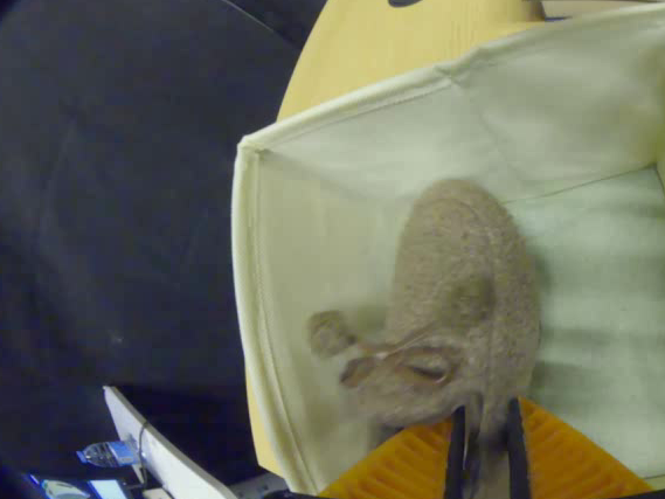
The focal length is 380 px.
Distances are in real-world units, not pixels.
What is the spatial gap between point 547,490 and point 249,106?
32.36 inches

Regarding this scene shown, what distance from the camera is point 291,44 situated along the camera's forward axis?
2.422 feet

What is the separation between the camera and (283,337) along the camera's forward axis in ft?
0.520

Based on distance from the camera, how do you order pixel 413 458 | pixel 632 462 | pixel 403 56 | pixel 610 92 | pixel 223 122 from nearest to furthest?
pixel 413 458 < pixel 610 92 < pixel 632 462 < pixel 403 56 < pixel 223 122

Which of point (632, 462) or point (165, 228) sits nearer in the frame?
point (632, 462)

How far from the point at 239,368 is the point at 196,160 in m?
0.572

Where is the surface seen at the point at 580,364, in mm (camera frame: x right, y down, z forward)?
(154, 88, 198)

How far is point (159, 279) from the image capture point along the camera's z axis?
0.756m

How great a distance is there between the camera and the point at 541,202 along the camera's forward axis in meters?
0.230

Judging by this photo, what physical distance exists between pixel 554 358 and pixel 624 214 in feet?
0.401

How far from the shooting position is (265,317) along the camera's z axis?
156mm

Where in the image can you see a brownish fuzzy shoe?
(454, 292)

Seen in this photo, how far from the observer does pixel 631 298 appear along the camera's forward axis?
0.185 metres

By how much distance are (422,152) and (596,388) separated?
20.2cm

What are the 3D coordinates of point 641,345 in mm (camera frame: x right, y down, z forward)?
(188, 72, 176)

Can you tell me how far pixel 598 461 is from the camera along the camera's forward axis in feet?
0.226

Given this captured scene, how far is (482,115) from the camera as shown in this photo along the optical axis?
14.5cm

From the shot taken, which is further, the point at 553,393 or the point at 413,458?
the point at 553,393
